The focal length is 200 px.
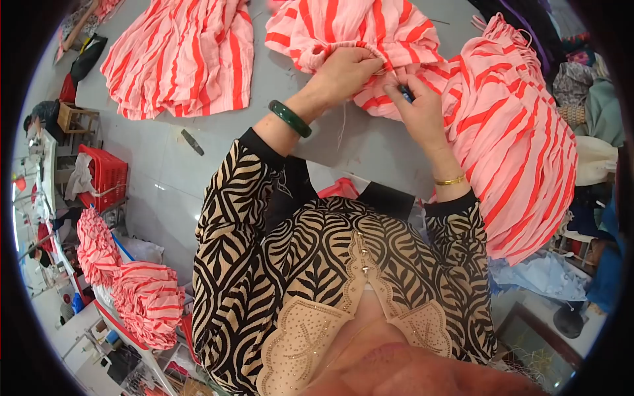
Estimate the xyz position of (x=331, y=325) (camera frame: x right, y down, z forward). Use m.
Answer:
(0.006, 0.113, 0.146)

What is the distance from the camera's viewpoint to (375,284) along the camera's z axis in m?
0.200

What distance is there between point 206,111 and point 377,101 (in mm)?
304

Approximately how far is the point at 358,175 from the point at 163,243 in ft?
5.247

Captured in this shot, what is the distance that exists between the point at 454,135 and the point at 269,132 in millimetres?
314

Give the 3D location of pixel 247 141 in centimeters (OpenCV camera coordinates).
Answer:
(-9.2, -6.2, 22.8)

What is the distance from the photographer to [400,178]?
1.127ft

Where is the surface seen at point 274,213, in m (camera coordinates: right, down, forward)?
(-0.122, 0.054, 0.497)

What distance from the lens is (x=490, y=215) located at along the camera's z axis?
303mm

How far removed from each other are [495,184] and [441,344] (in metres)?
0.298

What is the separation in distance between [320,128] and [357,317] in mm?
284

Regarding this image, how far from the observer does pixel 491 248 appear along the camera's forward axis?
322mm

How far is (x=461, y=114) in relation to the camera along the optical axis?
0.291 metres

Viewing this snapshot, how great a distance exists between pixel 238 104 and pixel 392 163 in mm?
291

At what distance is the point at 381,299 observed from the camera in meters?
0.181

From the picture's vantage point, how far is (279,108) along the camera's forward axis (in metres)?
0.232

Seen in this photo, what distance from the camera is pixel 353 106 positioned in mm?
318

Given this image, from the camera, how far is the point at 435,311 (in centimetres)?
16.8
